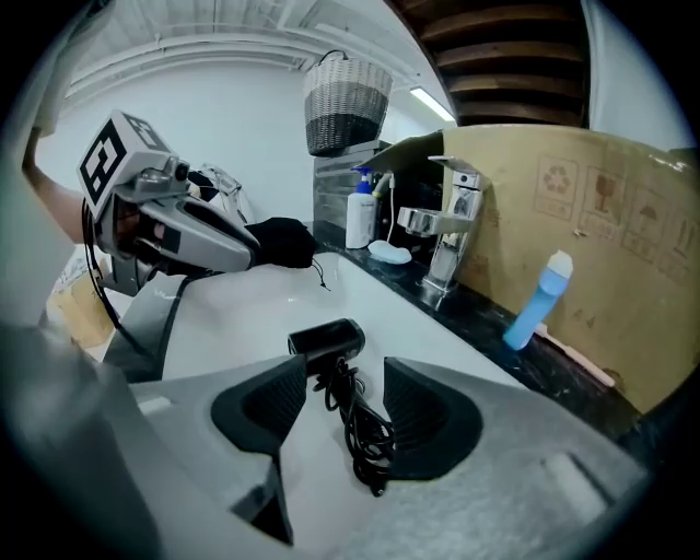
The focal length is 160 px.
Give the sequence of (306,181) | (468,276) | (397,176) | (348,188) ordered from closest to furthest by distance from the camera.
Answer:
(468,276) < (397,176) < (348,188) < (306,181)

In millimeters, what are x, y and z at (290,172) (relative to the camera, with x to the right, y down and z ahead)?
(-674, -1267, 1778)

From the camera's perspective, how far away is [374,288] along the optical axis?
294mm

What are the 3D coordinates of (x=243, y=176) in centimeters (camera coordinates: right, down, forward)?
(-112.9, -110.2, 150.5)

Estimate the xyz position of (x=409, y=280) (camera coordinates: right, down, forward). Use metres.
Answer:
(0.104, 0.006, 0.261)

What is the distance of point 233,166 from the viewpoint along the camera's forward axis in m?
1.398

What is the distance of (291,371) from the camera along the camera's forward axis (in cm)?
7.6

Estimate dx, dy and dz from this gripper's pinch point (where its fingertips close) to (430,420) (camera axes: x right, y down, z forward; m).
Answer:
(0.043, 0.009, -0.053)

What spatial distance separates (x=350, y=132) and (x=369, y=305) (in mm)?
688

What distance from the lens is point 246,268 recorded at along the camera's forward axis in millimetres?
136

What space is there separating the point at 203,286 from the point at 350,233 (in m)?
0.298

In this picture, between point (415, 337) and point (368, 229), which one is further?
point (368, 229)

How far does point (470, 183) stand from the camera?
0.160 meters

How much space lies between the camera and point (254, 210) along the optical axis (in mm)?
1751

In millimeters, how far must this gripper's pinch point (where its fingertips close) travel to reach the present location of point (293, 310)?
237

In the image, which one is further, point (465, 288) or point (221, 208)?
point (221, 208)

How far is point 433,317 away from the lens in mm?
202

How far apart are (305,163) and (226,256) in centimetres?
224.3

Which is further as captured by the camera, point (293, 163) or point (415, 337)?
point (293, 163)

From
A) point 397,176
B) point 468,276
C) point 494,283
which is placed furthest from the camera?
point 397,176

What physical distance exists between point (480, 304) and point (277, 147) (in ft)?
7.424

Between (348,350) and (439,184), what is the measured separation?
34.42 inches

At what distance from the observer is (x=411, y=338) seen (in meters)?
0.238

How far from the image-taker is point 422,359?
0.222 meters

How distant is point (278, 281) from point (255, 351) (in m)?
0.138

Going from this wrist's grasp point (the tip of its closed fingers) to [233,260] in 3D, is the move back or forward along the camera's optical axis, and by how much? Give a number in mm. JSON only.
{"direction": "forward", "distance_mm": 20}

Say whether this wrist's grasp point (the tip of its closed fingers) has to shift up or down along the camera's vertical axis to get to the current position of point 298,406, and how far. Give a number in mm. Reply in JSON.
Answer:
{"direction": "down", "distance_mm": 19}
